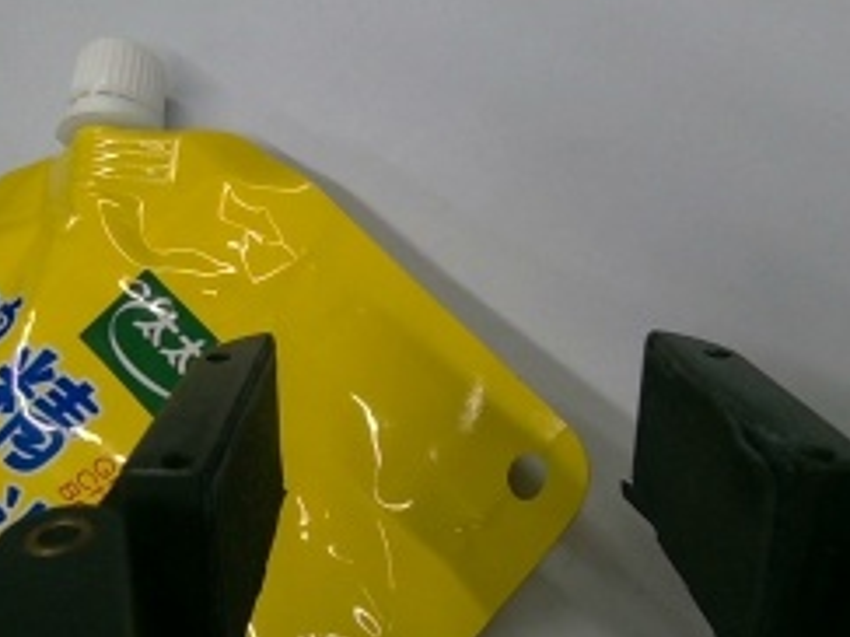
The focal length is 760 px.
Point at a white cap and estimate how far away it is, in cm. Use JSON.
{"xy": [120, 82], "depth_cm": 16.1}
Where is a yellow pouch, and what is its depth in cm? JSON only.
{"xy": [152, 246], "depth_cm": 15.1}
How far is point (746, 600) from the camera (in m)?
0.073
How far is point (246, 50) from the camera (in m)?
0.179
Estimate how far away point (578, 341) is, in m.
0.137
